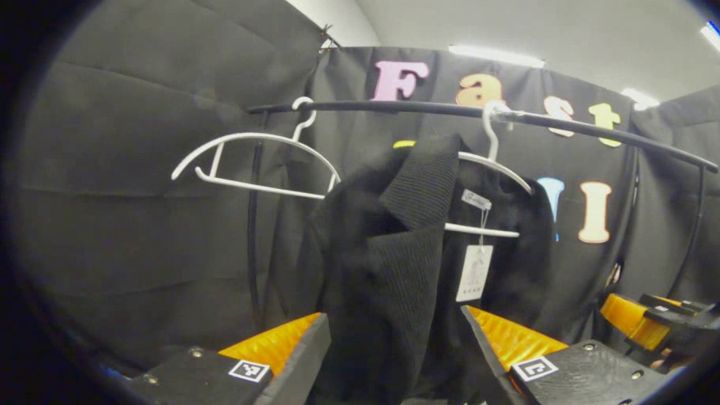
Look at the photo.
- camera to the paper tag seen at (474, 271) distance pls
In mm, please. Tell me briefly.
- 298 mm, roughly.
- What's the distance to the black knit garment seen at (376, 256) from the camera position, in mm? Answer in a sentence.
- The black knit garment seen at (376, 256) sits about 190 mm away.
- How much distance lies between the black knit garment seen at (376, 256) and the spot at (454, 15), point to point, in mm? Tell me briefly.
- Roughly 3279 mm in a straight line.
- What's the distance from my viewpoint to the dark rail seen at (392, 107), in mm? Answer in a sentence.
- It's roughly 358 mm from the lens.
